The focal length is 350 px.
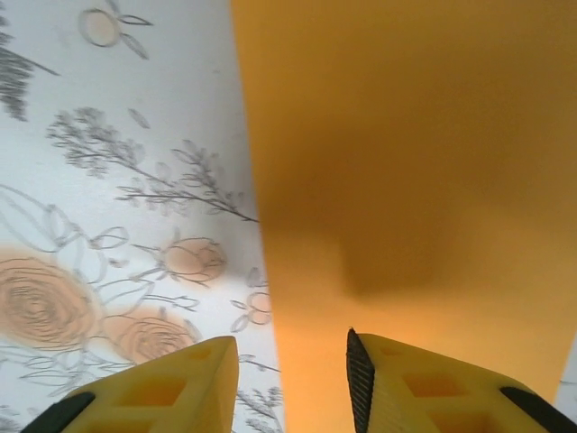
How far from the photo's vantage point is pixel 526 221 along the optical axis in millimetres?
104

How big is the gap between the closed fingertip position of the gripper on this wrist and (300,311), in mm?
24

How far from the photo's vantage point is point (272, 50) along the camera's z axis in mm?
84

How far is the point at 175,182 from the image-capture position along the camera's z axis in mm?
98

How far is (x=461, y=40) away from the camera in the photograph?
83 millimetres

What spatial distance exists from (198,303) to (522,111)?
0.110 m

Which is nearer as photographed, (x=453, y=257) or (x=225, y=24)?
(x=225, y=24)

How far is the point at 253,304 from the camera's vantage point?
116 mm

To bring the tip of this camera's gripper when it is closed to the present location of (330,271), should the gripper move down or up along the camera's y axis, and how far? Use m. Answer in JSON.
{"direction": "up", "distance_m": 0.018}

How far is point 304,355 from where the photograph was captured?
0.126 m

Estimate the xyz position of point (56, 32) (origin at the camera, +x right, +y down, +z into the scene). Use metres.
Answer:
(-0.055, -0.043, 0.082)

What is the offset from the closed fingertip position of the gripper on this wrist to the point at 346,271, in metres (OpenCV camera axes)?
(0.016, -0.018, 0.017)

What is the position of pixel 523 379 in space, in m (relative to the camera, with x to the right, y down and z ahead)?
(0.088, 0.062, 0.132)

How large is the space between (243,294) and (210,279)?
12 millimetres

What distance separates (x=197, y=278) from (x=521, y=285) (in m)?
0.105

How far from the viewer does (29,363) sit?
127 millimetres

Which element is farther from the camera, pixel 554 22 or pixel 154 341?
pixel 154 341

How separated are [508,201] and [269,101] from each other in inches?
2.91

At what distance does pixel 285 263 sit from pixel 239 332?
0.106 feet

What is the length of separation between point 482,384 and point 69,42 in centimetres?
11.5

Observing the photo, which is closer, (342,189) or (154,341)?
(342,189)

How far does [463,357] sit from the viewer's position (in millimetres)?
127

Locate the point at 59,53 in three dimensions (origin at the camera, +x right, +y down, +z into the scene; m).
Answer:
(-0.056, -0.039, 0.084)

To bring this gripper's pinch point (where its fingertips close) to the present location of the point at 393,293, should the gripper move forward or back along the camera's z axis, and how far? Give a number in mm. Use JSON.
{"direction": "forward", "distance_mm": 21}

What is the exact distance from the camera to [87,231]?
0.342 ft
